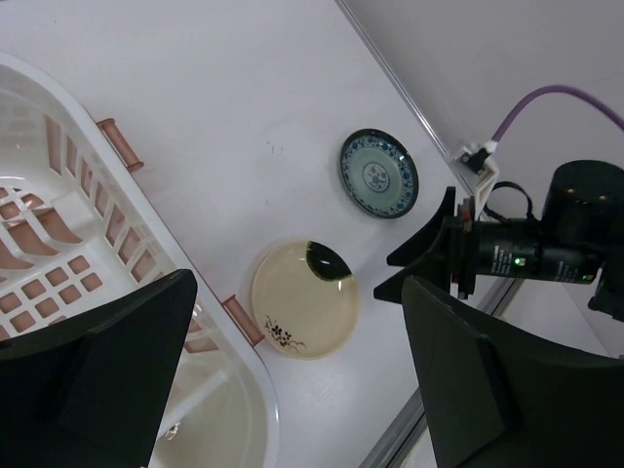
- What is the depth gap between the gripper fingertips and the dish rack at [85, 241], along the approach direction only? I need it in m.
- 0.160 metres
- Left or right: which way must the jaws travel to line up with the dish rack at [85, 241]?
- Left
